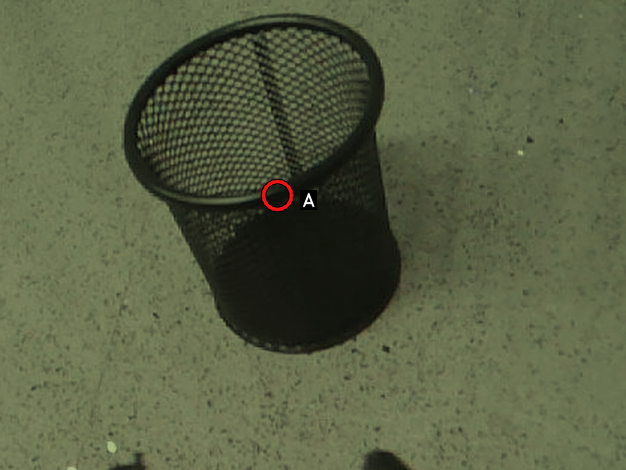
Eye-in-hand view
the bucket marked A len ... 12.6 centimetres
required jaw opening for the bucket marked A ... 8.0 centimetres
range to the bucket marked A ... 21.8 centimetres
